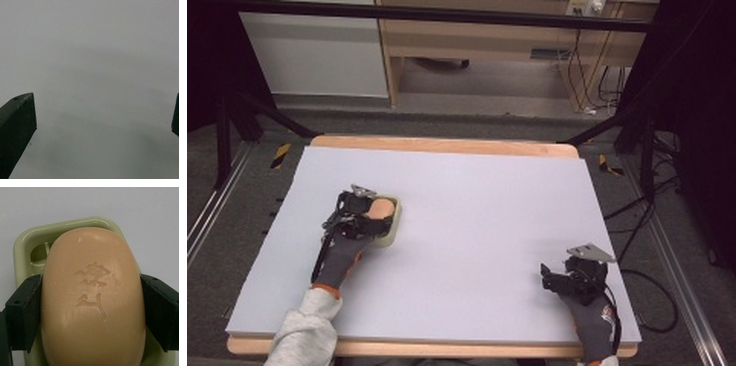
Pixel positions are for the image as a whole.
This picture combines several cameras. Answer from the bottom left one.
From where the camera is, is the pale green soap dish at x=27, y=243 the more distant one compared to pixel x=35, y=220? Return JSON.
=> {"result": false}
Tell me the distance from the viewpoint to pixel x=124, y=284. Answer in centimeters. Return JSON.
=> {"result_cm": 8.0}
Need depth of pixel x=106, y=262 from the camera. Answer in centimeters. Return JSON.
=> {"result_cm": 8.3}
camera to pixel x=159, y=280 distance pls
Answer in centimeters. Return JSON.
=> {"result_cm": 9.1}
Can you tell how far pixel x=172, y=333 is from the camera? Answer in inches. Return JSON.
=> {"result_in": 2.8}
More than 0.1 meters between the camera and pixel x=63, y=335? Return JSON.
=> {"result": false}
